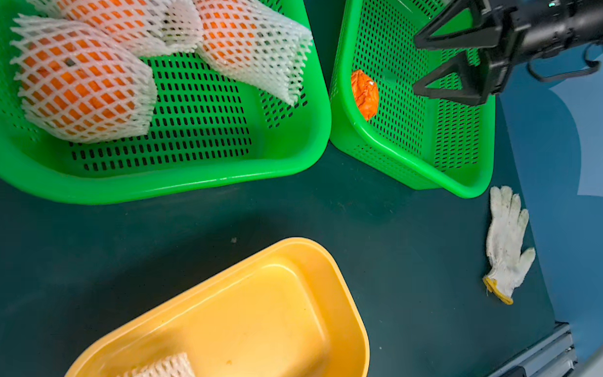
The distance between the lens and pixel [86, 256] is 29 cm.
Pixel [492, 206] appears at a camera distance of 57 cm.
Pixel [48, 322] appears at a camera distance of 27 cm.
The range from the camera to pixel [277, 150] is 35 cm.
By my estimate, pixel [10, 358] is 26 cm from the camera.
